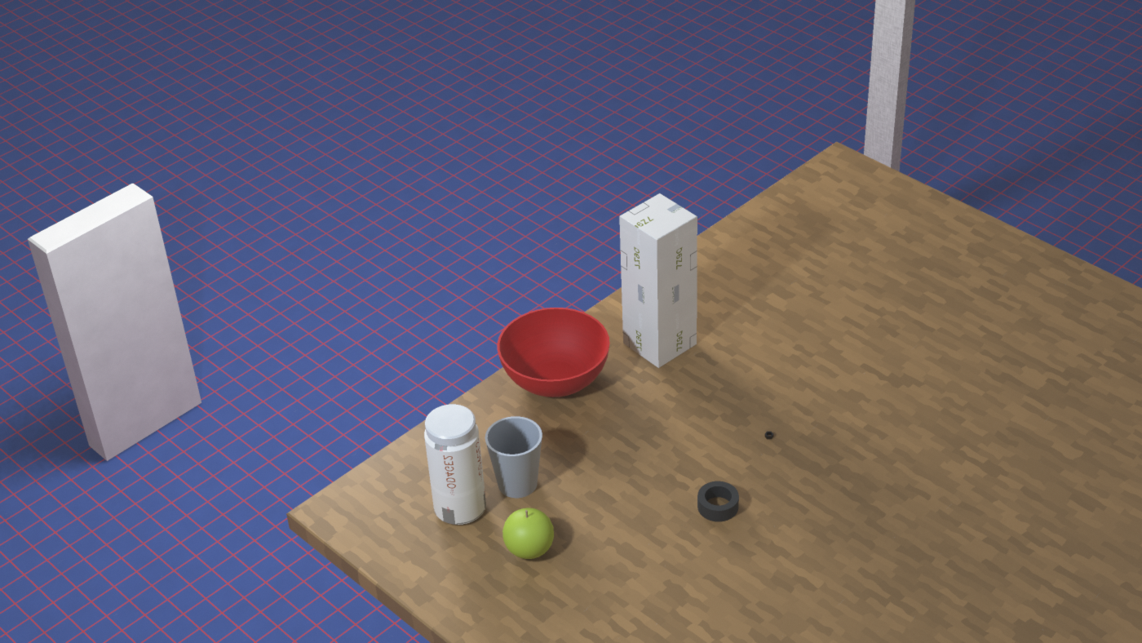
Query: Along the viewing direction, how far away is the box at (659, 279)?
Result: Approximately 2.25m.
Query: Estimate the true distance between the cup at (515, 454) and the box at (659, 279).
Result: approx 0.31m
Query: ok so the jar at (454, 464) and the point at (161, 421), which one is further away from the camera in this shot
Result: The point at (161, 421) is the more distant one.
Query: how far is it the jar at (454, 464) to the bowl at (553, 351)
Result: The distance is about 0.34m.
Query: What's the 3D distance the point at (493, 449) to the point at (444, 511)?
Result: I'd say 0.09m.
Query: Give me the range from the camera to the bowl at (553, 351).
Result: Roughly 2.36m.
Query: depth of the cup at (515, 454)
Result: 2.12m.
